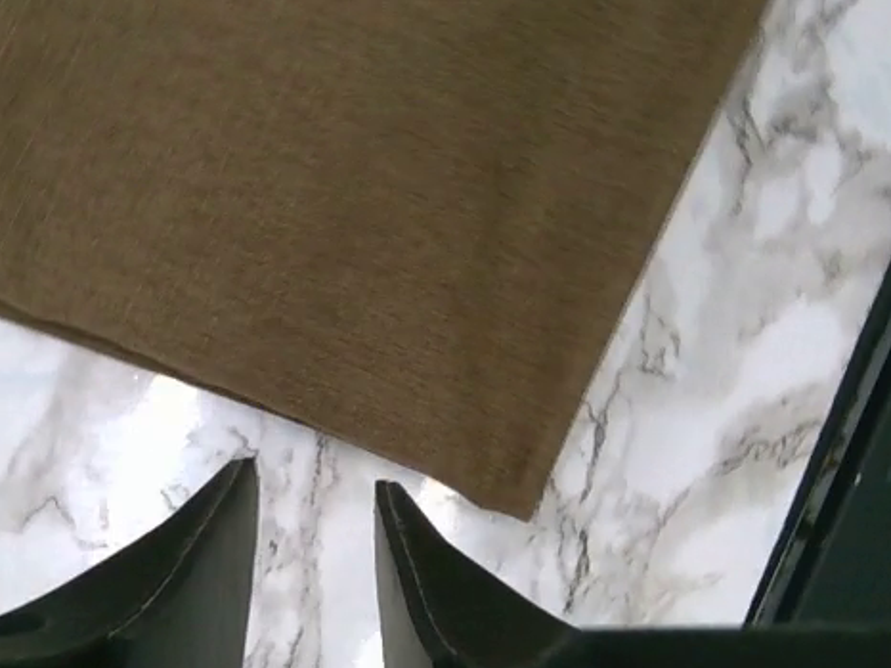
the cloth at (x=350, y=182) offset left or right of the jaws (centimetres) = right by 1
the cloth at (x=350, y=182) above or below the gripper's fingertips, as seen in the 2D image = above
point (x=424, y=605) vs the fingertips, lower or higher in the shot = lower
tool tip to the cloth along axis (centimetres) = 13
